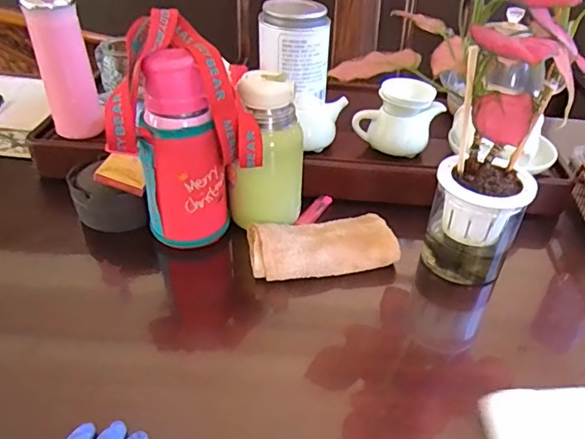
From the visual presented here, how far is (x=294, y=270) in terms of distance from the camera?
55.3 centimetres

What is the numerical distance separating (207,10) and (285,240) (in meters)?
1.488

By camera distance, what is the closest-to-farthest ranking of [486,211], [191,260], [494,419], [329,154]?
[494,419] → [486,211] → [191,260] → [329,154]

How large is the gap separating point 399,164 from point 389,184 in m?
0.046

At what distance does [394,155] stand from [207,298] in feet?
1.108

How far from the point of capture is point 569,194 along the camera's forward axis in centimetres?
67.9

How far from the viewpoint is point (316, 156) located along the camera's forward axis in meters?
0.720

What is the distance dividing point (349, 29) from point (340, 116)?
2.339 ft

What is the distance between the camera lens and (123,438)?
0.396 m

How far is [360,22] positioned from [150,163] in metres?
0.955

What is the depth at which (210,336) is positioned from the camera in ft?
2.399

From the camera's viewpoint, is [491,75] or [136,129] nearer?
[136,129]

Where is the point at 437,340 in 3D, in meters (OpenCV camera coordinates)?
(0.194, 0.162, 0.634)

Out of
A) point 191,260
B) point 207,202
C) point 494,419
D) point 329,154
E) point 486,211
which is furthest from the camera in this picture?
point 329,154

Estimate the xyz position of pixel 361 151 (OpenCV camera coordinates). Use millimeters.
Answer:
(103, -98, 735)

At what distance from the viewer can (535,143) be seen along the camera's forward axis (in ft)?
2.102

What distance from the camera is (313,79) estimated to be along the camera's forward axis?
743mm

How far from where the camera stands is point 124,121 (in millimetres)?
509

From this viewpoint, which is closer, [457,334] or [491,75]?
[457,334]

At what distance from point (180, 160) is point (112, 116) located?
78 millimetres

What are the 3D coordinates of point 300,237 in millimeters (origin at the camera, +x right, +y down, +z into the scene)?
(10, 23, 588)

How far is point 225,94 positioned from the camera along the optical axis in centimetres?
52.3
